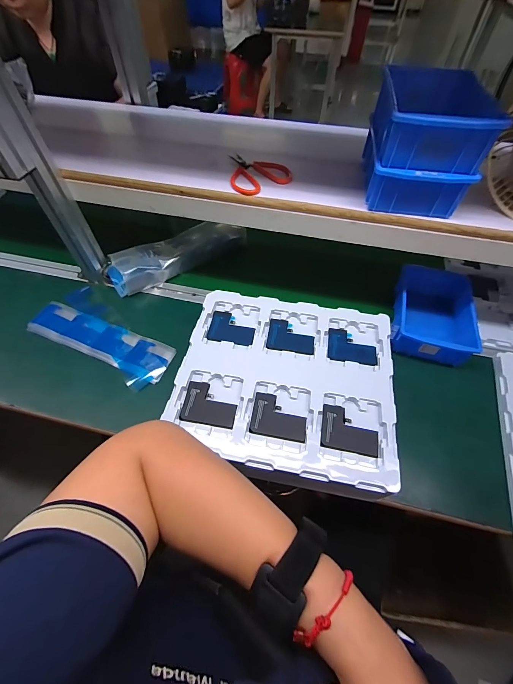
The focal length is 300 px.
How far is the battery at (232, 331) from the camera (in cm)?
50.9
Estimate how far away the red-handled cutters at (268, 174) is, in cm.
50.3
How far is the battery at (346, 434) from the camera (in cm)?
41.6
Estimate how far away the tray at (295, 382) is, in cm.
45.7
